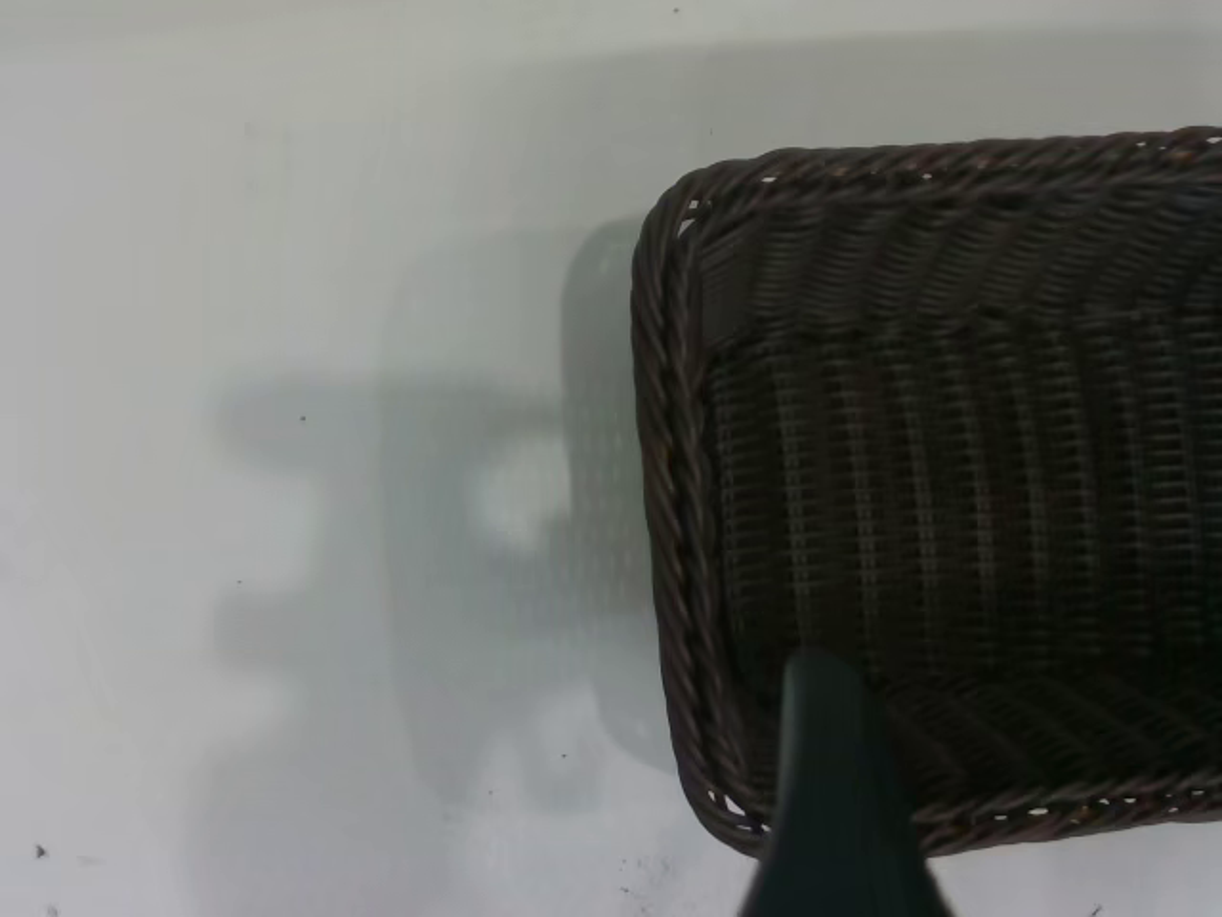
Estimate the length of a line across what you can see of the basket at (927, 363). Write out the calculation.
Real span ≈ 19.6 cm
Edge pixels: (922, 146), (959, 848)
Span in the image = √((959 − 922)² + (848 − 146)²) = 703 px
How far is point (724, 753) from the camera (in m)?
0.323
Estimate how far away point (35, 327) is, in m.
0.390
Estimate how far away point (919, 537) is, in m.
0.421
